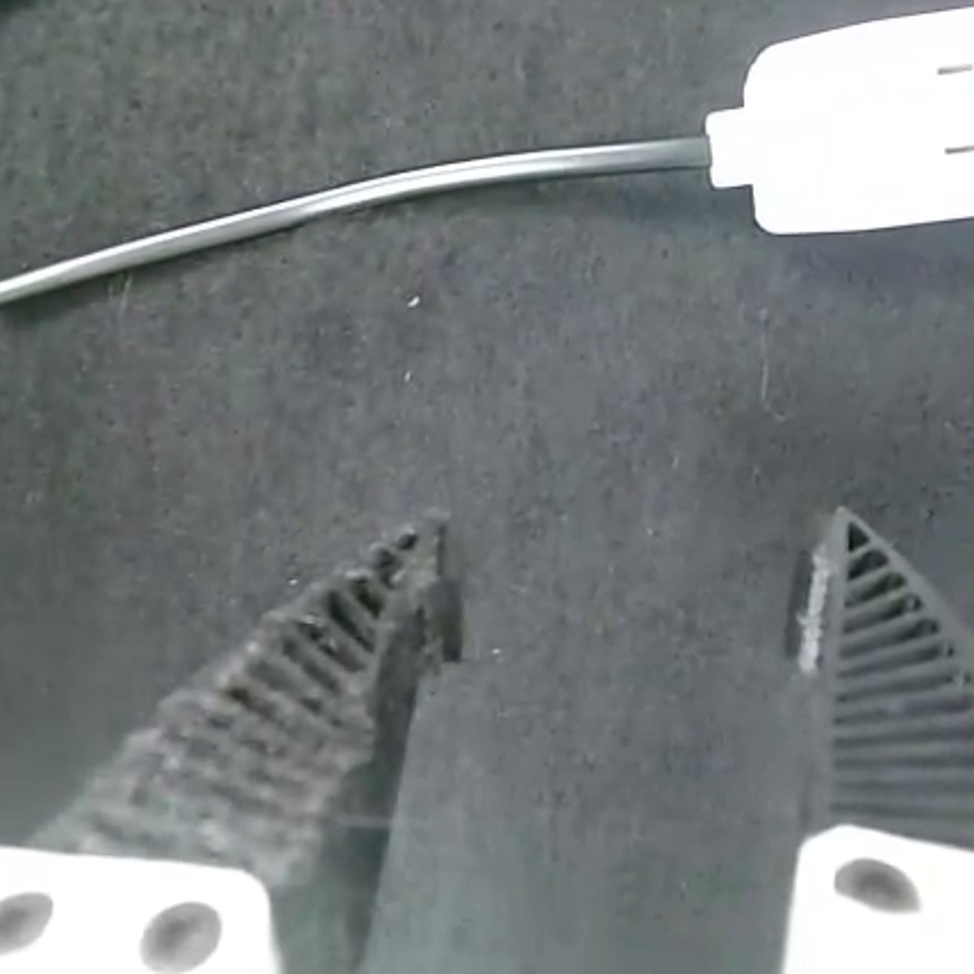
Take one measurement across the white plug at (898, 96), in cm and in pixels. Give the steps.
Real size ~ 3.1 cm
Edge pixels: (888, 21), (917, 222)
Size in the image = sqrt((917 - 888)**2 + (222 - 21)**2) = 203 px
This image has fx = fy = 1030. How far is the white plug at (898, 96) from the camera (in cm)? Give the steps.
Distance from the camera = focal length * real size / size in the image = 1030 * 3.1 / 203 = 15.7 cm
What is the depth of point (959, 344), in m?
0.174
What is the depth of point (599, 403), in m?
0.178
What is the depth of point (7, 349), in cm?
18.3
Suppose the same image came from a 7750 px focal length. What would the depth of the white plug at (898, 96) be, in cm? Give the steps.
Distance from the camera = focal length * real size / size in the image = 7750 * 3.1 / 203 = 118.3 cm
